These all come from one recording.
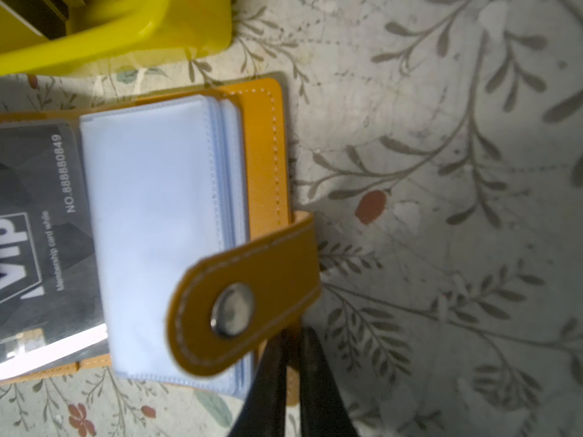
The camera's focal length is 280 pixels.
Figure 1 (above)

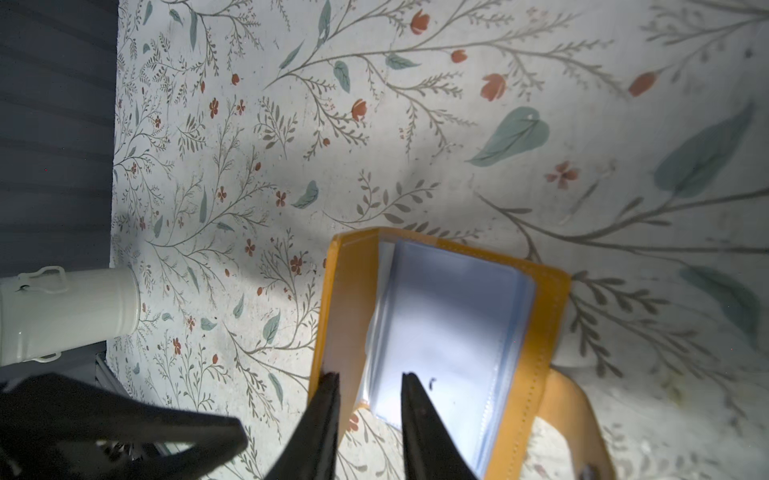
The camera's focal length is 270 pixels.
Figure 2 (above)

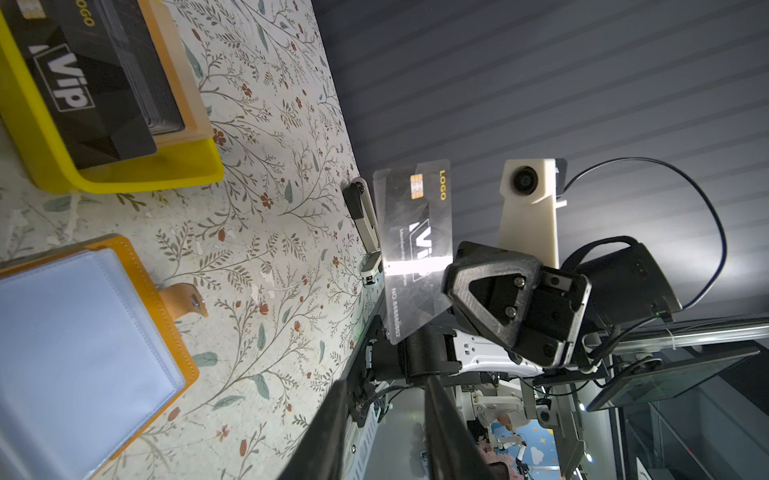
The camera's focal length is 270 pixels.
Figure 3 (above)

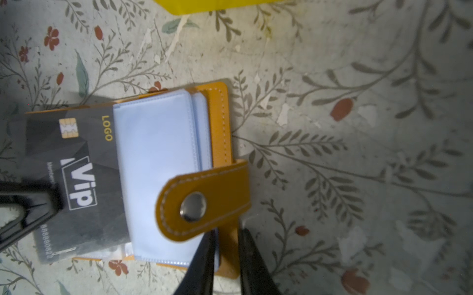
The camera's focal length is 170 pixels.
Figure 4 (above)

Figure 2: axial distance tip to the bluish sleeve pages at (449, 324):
1.3 inches
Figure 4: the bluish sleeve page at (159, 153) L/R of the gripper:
left
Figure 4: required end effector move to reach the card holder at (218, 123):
0.2 inches to the left, 2.2 inches up, 1.0 inches forward
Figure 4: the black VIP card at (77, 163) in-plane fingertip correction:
3.7 inches to the left, 1.2 inches up
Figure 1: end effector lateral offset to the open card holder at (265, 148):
0.3 inches to the left
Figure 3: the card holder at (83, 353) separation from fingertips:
6.3 inches
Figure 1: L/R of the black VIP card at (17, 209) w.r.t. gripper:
left
